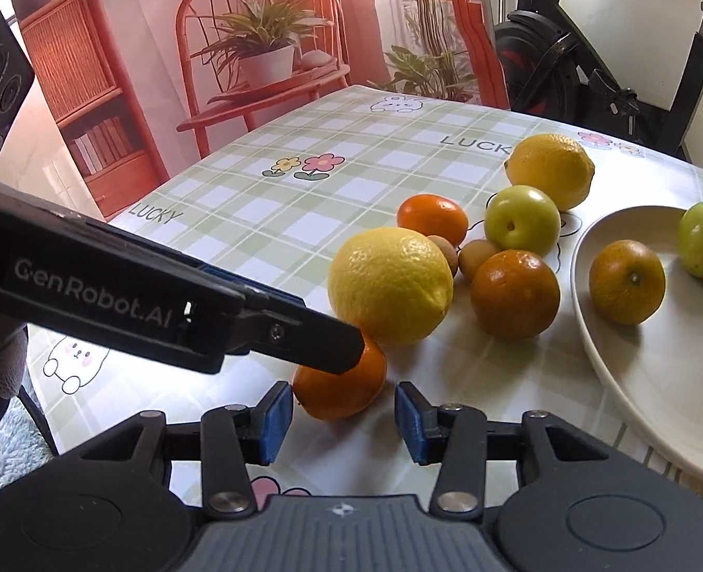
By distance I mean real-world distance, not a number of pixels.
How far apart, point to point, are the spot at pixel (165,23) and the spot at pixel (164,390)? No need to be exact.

about 796 mm

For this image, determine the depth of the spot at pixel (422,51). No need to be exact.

about 945 mm

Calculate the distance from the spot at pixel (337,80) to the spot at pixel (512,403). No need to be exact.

about 941 mm

